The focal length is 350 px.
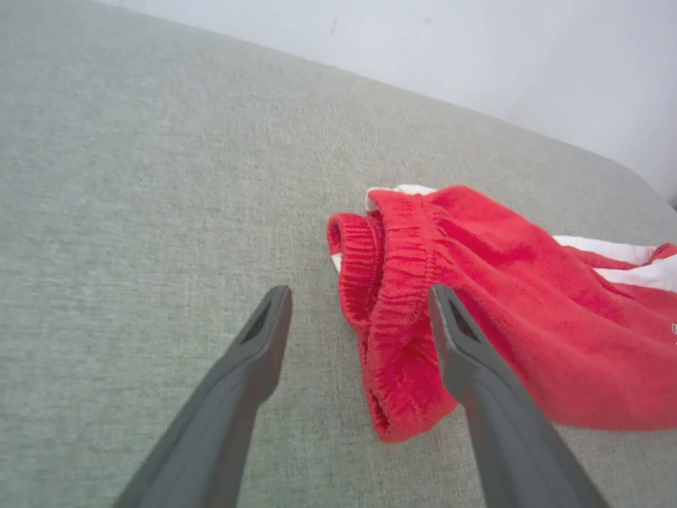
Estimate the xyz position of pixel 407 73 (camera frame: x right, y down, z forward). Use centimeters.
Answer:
(10.6, -28.2, 52.6)

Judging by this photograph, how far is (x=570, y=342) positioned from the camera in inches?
6.34

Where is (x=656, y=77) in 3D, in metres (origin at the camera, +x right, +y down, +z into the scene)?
(0.582, -0.324, 0.558)

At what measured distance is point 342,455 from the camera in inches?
5.30

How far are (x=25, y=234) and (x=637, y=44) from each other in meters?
0.794

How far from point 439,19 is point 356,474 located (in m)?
0.550

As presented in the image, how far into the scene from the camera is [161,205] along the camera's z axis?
0.542 feet

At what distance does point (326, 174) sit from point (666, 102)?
0.802 metres

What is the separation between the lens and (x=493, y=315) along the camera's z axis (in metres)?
0.147

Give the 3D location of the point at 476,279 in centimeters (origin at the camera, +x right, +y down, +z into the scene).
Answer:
(6.5, 1.2, 16.0)

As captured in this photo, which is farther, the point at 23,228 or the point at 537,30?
the point at 537,30

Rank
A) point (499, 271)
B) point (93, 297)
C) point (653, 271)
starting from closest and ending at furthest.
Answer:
point (93, 297), point (499, 271), point (653, 271)

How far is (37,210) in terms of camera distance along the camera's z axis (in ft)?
0.487

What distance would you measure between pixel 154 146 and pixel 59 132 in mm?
42

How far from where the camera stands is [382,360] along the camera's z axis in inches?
5.28

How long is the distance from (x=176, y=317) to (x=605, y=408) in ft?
0.663

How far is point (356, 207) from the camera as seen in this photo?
0.203 meters

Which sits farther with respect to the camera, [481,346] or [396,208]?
[396,208]

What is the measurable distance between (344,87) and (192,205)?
205 mm

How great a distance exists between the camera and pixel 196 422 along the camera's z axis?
63 millimetres

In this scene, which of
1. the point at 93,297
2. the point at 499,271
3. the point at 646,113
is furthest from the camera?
the point at 646,113

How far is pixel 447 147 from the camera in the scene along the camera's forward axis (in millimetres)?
293
